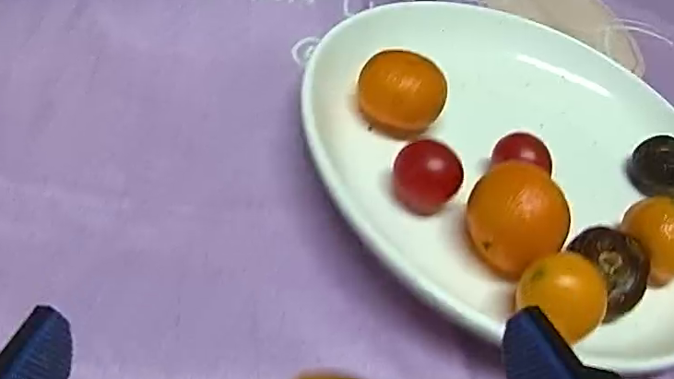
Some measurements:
Checking the white plate located at (x=513, y=72) against the red fruit located at (x=425, y=171), the farther from the camera turns out to be the white plate.
The width across the red fruit located at (x=425, y=171) works out to 31 millimeters.
